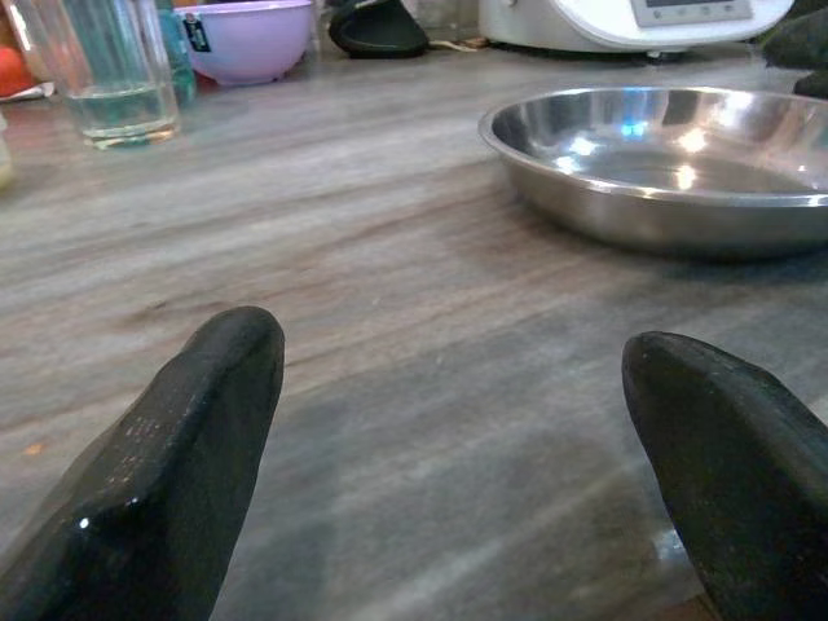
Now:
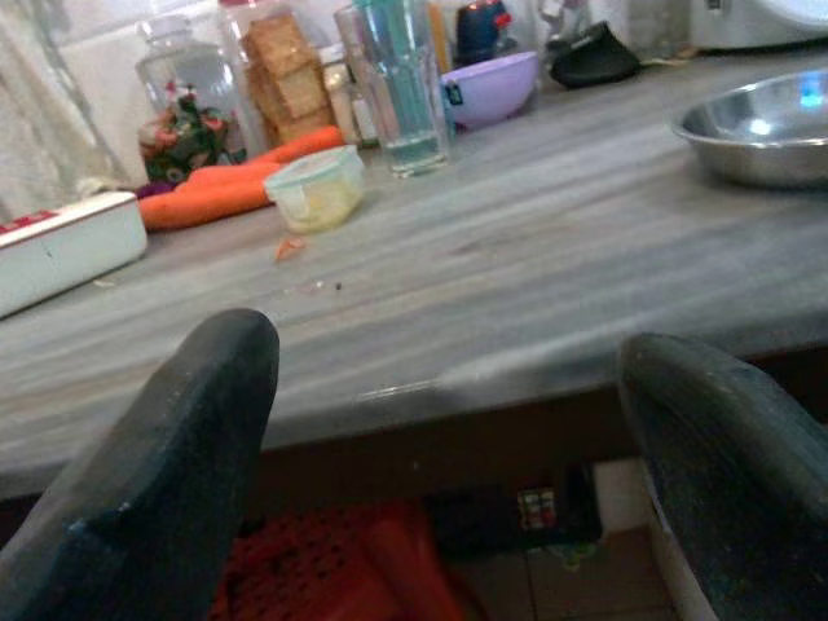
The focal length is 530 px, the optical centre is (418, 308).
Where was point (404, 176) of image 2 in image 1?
[101, 147]
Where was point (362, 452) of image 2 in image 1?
out of view
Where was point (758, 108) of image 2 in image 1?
[577, 122]
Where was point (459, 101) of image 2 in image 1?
[205, 46]
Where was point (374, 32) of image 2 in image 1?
out of view
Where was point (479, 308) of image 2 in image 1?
hidden
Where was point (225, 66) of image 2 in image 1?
out of view
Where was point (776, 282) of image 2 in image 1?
hidden
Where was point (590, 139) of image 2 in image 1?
[372, 127]
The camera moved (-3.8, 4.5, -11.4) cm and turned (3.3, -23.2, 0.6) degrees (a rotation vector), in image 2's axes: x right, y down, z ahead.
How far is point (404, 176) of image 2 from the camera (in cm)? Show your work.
Match in image 1: (101, 147)
Lens distortion: small
With the camera's turn undone = (101, 147) rotated by (-3.3, 23.2, -0.6) degrees = (348, 201)
Shift in x = 348 - 404 = -56 px
Pixels from centre = 348 - 418 = -70 px
Depth = (focal length * move right - pixels from centre * move ahead) / shift = (530 * (-3.8) - (-70) * (-11.4)) / (-56) = (-2014 - 798) / (-56) = -2812 / (-56) = 50.2 cm
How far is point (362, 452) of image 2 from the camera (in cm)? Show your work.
Match in image 1: out of view, so can't triangulate
Depth by eye ~ 21.2 cm
